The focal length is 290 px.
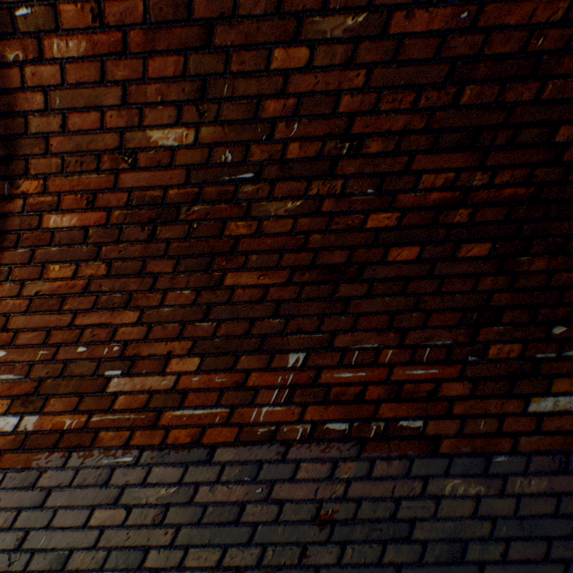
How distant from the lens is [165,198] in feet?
4.61

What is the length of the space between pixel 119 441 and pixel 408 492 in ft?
4.49

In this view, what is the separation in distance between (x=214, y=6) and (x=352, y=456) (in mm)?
1968

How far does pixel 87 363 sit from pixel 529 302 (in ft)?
7.31

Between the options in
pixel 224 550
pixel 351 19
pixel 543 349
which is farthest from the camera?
pixel 543 349

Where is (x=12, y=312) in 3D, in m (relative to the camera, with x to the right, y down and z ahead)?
(-1.42, 0.13, 1.49)

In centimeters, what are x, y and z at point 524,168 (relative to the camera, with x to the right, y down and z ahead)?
(112, -55, 135)

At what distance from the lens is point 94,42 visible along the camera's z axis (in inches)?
45.7

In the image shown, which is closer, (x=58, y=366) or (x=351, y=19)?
(x=351, y=19)

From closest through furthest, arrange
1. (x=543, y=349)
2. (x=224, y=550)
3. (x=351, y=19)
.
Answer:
(x=351, y=19)
(x=224, y=550)
(x=543, y=349)

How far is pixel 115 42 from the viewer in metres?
1.16

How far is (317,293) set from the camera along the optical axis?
144 centimetres

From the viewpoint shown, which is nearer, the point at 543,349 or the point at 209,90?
the point at 209,90

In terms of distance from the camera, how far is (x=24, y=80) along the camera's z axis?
4.01 ft

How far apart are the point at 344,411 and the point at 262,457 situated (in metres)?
0.44

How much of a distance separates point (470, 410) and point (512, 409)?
19 cm

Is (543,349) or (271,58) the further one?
(543,349)

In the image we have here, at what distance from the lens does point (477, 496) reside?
1.28 m

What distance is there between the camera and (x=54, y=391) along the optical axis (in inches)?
56.5

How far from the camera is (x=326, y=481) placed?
4.31 feet

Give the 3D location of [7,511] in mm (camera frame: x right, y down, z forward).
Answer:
(-1299, 1048, 1334)

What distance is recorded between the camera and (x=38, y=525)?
1.32 meters

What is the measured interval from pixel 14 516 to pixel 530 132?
9.68ft
